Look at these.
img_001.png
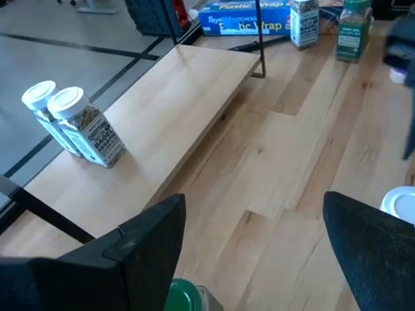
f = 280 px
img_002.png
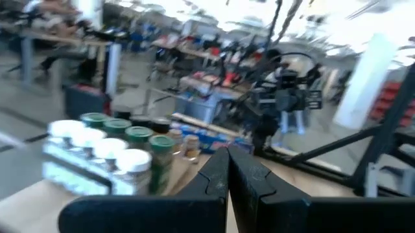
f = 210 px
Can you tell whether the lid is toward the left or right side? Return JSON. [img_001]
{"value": "right"}

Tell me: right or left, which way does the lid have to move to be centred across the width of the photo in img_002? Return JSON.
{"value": "right"}

